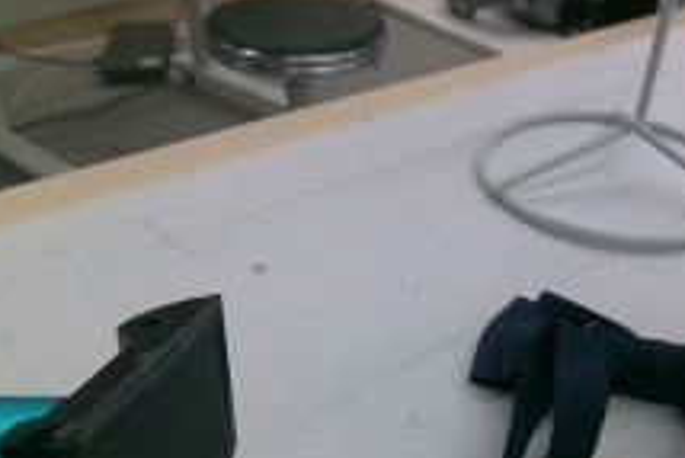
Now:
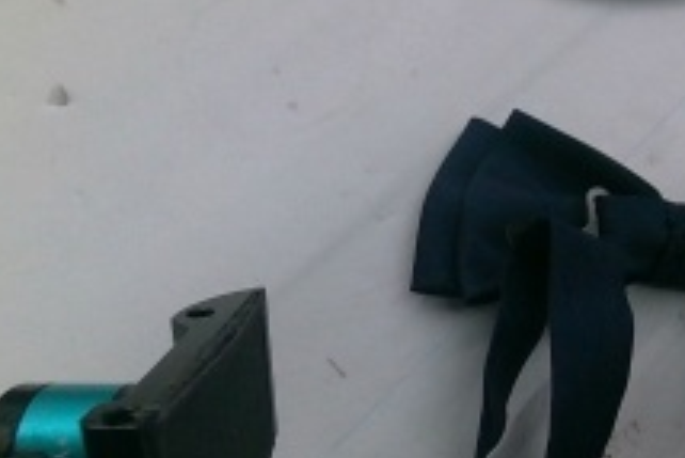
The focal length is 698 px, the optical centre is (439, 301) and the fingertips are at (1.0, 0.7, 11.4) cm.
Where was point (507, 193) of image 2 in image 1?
[534, 326]
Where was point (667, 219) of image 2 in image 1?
[637, 343]
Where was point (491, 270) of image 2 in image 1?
[523, 366]
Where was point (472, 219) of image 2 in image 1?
[511, 340]
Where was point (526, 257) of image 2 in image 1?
[545, 348]
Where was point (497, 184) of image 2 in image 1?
[529, 323]
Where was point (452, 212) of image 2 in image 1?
[499, 337]
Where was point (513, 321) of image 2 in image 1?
[536, 391]
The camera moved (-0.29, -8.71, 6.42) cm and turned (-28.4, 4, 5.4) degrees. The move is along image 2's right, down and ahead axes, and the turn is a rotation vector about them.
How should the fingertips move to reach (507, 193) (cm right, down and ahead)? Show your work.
In image 1: (534, 326)
Lens distortion: small
With the camera's turn undone = (534, 326) rotated by (28.4, -4, -5.4) degrees = (476, -51)
Shift in y = -51 - 193 = -244 px
Pixels from centre = -51 - 301 = -352 px
Depth = (focal length * move down - pixels from centre * move ahead) / shift = (698 * (-8.71) - (-352) * 6.42) / (-244) = (-6079.58 - (-2259.84)) / (-244) = -3819.74 / (-244) = 15.7 cm
Right of the camera = (x - centre x) * depth / focal length = (507 - 439) * 15.7 / 698 = 1.5 cm
Down from the camera = (y - centre y) * depth / focal length = (193 - 301) * 15.7 / 698 = -2.4 cm
From the fingertips = (right, down, depth) - fingertips = (1.5, -2.4, 15.7) - (1.0, 0.7, 11.4) = (0.5, -3.1, 4.3) cm
Is that point where the fingertips would close? no
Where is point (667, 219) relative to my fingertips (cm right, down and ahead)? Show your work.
In image 1: (637, 343)
Lens distortion: small
With the camera's turn undone = (637, 343) rotated by (28.4, -4, -5.4) degrees = (588, -40)
Shift in y = -40 - 219 = -259 px
Pixels from centre = -40 - 301 = -341 px
Depth = (focal length * move down - pixels from centre * move ahead) / shift = (698 * (-8.71) - (-341) * 6.42) / (-259) = (-6079.58 - (-2189.22)) / (-259) = -3890.36 / (-259) = 15.0 cm
Right of the camera = (x - centre x) * depth / focal length = (667 - 439) * 15.0 / 698 = 4.9 cm
Down from the camera = (y - centre y) * depth / focal length = (219 - 301) * 15.0 / 698 = -1.8 cm
From the fingertips = (right, down, depth) - fingertips = (4.9, -1.8, 15.0) - (1.0, 0.7, 11.4) = (3.9, -2.5, 3.6) cm
Is that point where the fingertips would close? no
